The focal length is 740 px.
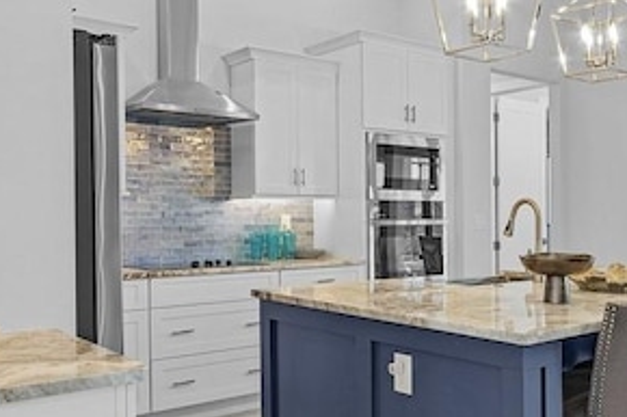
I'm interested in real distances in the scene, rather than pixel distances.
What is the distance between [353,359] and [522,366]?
0.77 meters

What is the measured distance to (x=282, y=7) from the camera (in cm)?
550

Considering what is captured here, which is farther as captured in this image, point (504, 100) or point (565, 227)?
point (504, 100)

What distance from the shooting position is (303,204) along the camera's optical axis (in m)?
5.57

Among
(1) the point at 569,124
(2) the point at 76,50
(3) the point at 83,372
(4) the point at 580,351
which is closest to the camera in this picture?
(3) the point at 83,372

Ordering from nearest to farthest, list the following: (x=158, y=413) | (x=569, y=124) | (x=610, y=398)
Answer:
(x=610, y=398) < (x=158, y=413) < (x=569, y=124)

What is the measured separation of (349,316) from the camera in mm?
2612

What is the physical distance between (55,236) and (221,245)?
262 centimetres

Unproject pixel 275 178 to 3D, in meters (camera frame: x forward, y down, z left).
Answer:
(5.01, -0.20, 0.23)

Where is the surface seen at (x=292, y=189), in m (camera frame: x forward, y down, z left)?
(5.07, -0.13, 0.12)

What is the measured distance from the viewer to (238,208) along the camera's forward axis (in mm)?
5323

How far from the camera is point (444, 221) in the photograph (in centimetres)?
550

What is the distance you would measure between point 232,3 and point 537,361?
3.94 meters

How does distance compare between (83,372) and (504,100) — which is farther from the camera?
(504,100)

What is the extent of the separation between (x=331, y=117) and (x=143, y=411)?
89.7 inches

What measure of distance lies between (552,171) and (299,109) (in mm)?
2486

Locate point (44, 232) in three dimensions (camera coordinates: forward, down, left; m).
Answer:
(2.60, 0.08, 0.87)

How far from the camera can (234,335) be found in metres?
4.64

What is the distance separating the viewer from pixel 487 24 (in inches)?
108

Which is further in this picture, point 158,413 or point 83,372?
point 158,413

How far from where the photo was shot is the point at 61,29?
2626mm

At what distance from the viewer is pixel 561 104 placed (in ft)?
20.7

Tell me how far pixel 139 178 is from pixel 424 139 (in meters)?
2.00
